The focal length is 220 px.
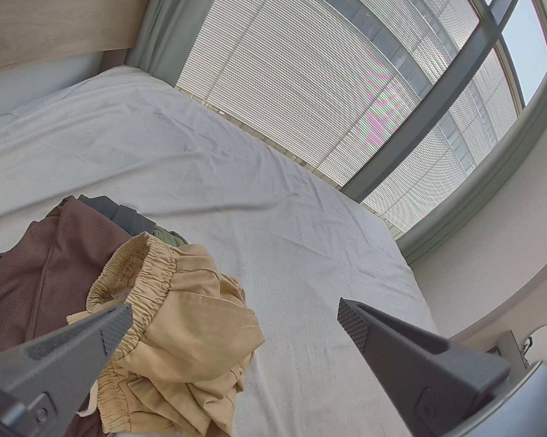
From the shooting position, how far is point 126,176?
15.57 inches

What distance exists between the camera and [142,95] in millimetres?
643

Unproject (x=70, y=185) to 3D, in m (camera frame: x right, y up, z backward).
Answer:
(-0.359, 0.052, -0.287)

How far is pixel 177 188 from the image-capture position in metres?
0.480

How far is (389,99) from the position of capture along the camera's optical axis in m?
1.207

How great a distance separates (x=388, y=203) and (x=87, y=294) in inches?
72.60

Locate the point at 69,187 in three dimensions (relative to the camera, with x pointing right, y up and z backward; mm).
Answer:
(-355, 48, -283)

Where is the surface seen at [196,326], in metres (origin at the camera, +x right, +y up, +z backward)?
(-0.062, -0.094, -0.172)

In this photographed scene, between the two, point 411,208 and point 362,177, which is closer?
point 362,177

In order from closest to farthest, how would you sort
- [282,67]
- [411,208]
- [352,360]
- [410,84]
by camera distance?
[352,360] → [282,67] → [410,84] → [411,208]

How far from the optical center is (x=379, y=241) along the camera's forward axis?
4.166ft

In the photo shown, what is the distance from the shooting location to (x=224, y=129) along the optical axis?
91.1 centimetres

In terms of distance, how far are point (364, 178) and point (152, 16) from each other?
1.555 meters

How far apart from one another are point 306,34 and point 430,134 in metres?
1.041

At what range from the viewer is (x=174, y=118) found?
0.690m

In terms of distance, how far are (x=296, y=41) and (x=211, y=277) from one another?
1.212m

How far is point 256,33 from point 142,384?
51.15 inches

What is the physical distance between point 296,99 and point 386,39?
64.6 centimetres

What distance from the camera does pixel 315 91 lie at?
112.3cm

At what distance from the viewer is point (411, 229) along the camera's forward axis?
181.4 cm

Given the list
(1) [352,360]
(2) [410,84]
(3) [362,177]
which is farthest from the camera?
(3) [362,177]

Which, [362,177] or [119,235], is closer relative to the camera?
[119,235]

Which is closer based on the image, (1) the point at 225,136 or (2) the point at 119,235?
(2) the point at 119,235
